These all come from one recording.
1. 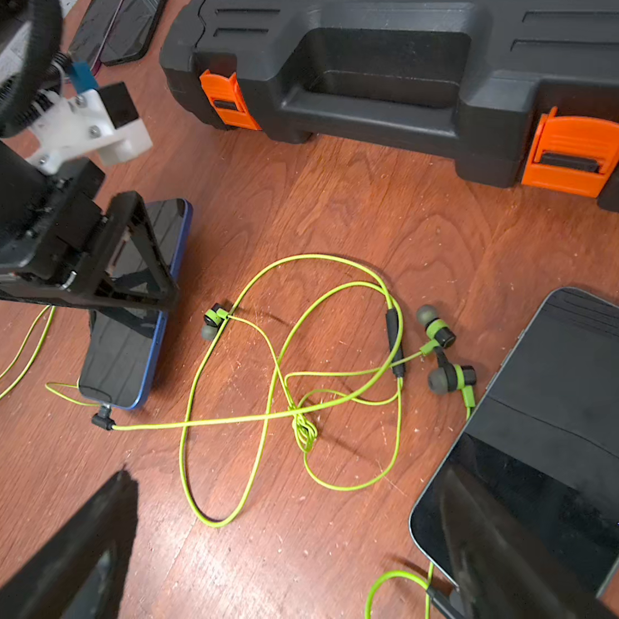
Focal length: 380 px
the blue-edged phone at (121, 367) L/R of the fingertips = Left.
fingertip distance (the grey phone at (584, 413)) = 15.6 cm.
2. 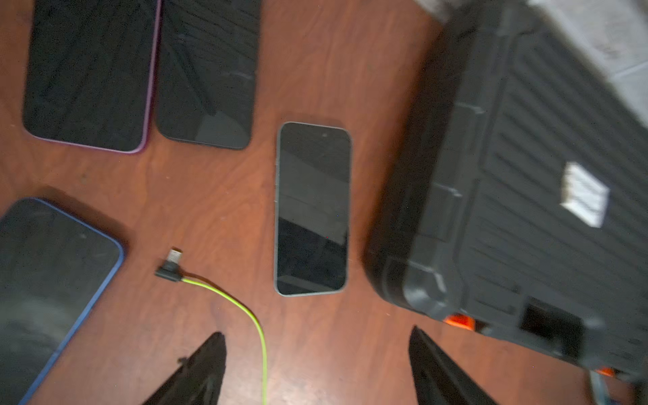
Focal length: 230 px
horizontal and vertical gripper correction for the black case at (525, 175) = Right: 18.5 cm / up: 2.1 cm.
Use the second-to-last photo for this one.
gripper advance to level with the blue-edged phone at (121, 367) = 15.0 cm.
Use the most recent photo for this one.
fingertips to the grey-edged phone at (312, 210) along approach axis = 13.2 cm.
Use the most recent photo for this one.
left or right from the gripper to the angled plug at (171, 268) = Left.
